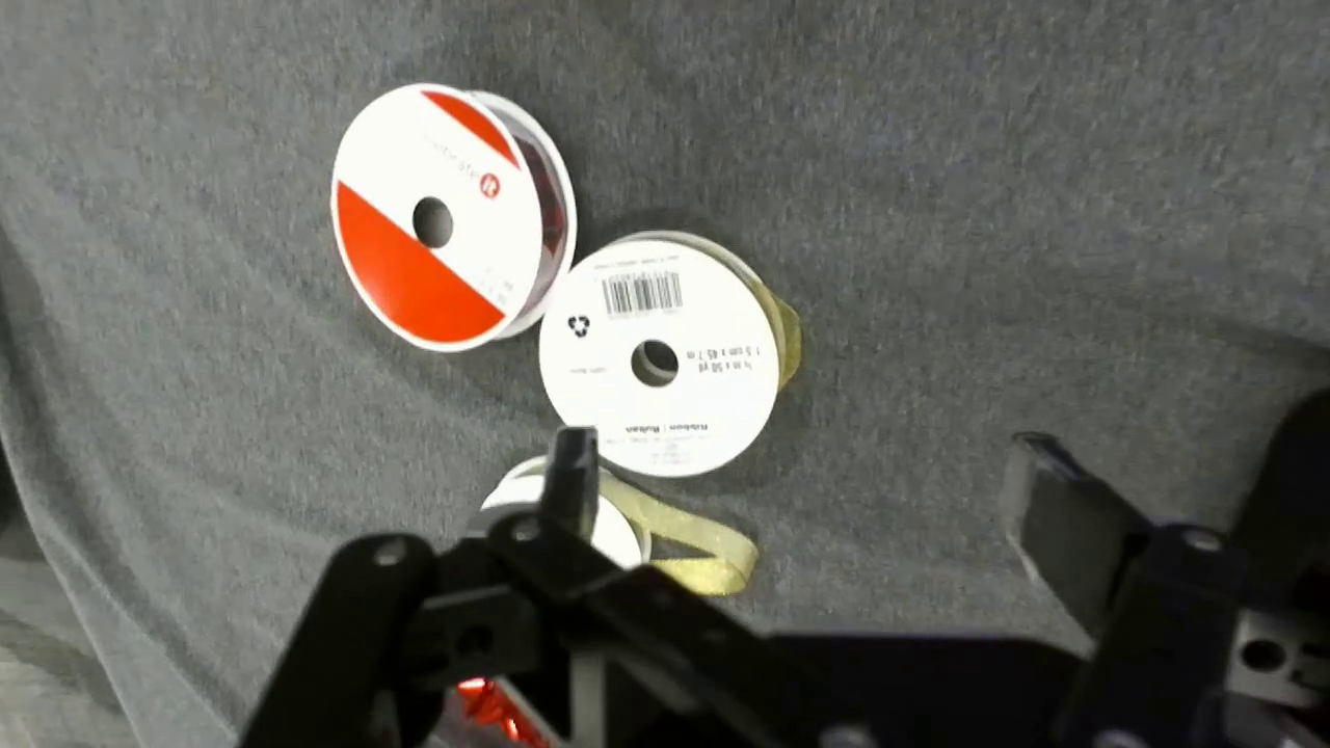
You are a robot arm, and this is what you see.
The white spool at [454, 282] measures 9.7 cm across.
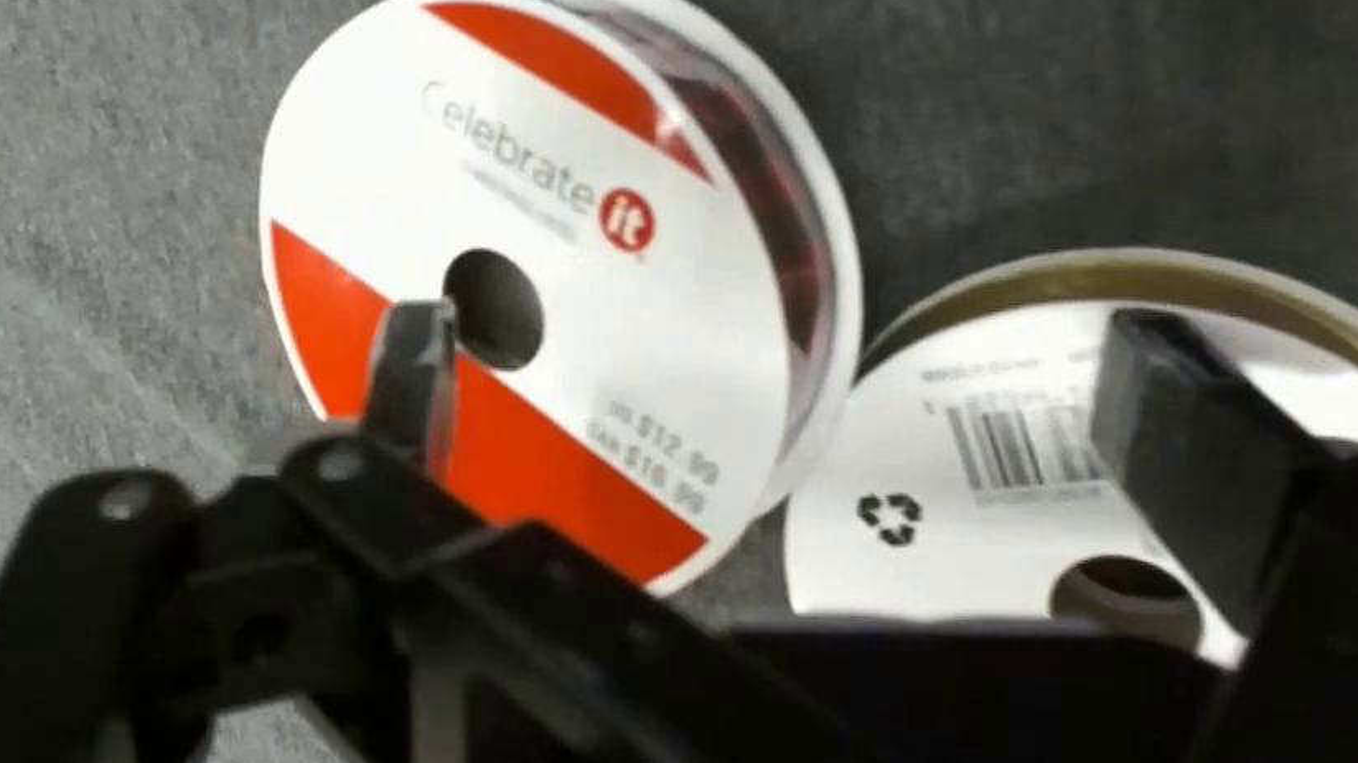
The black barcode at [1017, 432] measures 1.7 cm across.
